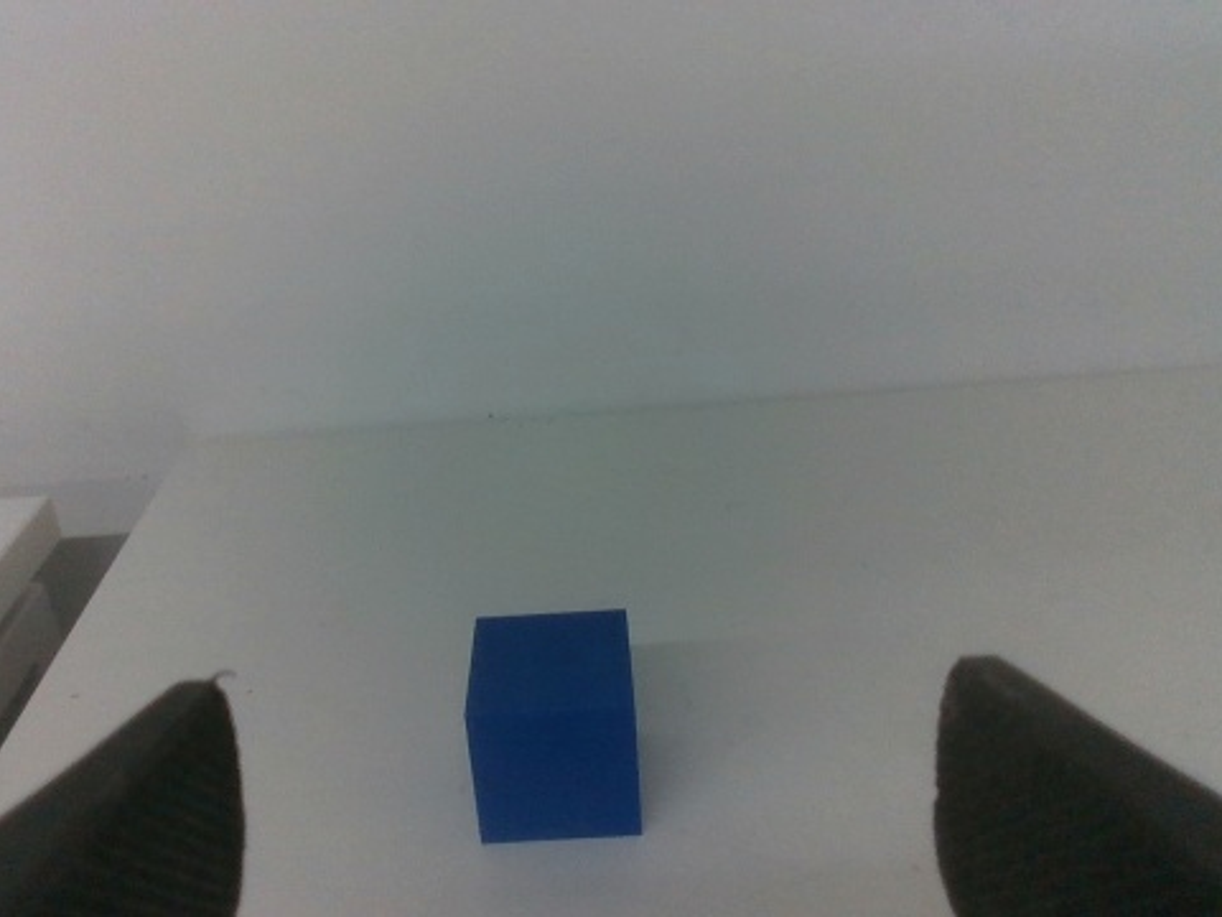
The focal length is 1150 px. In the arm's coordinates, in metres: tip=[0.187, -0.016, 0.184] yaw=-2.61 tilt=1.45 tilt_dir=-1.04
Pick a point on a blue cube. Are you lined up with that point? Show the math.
Blue cube: pixel (556, 727)
Where the gripper would land, going straight down: below the picture
Error right in the picture ≈ -0.006 m
Error up in the picture ≈ 0.171 m
Picture right, in the arm's axes = (cos(yaw), sin(yaw)) = (cos(-2.61), sin(-2.61)) = (-0.862, -0.507)
Picture up, in the arm's axes = (-sin(yaw), cos(yaw)) = (0.507, -0.862)
Move = error right · picture right + error up · picture up = -0.006 · (-0.862, -0.507) + 0.171 · (0.507, -0.862) = (0.092, -0.144) m
Target = tip + move = (0.187, -0.016) + (0.092, -0.144) = (0.279, -0.160) m
Length of the move = √(0.092² + (-0.144)²) = 0.171 m
Lined up (within 0.02 m)? 0.171 ≥ 0.02, so no
